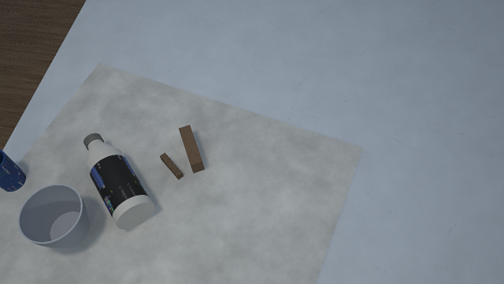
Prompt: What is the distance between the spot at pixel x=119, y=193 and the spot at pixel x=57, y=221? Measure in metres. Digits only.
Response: 0.13

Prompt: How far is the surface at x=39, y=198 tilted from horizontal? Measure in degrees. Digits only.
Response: 81

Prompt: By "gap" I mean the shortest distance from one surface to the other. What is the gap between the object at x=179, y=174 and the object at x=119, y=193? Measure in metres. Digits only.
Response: 0.05

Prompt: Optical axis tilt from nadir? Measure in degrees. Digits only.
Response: 32

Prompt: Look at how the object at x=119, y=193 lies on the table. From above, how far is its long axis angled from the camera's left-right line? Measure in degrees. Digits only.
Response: 56

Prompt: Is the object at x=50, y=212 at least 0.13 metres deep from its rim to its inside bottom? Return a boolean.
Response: False

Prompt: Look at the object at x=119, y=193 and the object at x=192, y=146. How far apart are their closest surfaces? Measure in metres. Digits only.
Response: 0.08

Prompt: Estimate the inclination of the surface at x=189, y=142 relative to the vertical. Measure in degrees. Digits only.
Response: 90

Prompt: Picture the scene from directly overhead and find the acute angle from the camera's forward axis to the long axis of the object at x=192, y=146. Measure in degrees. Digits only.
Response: 15

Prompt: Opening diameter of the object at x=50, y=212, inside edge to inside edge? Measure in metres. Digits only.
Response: 0.09

